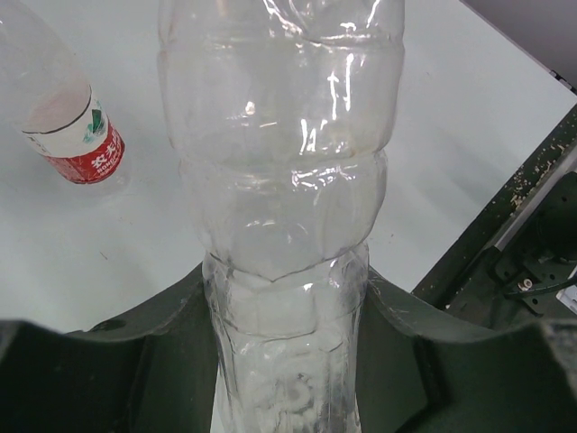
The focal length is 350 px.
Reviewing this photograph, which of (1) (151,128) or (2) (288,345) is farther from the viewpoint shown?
(1) (151,128)

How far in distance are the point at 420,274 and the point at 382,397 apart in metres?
0.316

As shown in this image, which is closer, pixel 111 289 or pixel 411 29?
pixel 111 289

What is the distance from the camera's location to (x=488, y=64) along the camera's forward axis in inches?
20.08

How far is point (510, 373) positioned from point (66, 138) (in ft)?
1.001

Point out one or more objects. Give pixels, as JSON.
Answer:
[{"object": "clear unlabelled plastic bottle", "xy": [284, 162]}]

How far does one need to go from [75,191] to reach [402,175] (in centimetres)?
36.3

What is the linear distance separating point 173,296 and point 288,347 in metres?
0.040

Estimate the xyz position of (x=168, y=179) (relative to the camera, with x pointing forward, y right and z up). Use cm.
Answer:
(37.9, -13.3, 4.2)

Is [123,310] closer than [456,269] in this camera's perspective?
Yes

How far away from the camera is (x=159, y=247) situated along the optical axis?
35.4 centimetres

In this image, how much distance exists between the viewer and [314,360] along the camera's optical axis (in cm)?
11.4

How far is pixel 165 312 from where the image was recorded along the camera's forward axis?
8.6 centimetres

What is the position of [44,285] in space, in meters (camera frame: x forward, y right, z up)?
(0.327, -0.232, -0.062)

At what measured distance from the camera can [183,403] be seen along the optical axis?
0.086 metres

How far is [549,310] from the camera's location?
1.241 feet

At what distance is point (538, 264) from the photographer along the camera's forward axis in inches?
15.27

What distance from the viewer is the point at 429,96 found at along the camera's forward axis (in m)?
0.472
